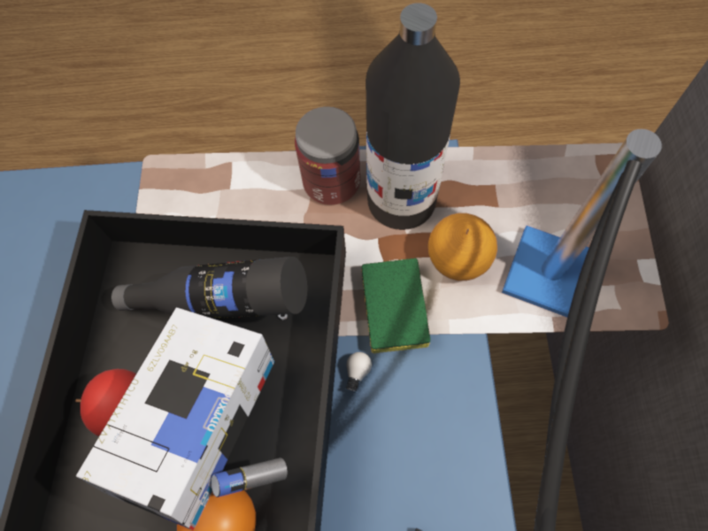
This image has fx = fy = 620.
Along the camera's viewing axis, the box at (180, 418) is 57 cm out.
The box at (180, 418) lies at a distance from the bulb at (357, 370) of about 20 cm.
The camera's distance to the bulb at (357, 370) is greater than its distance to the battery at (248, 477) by 10 cm.
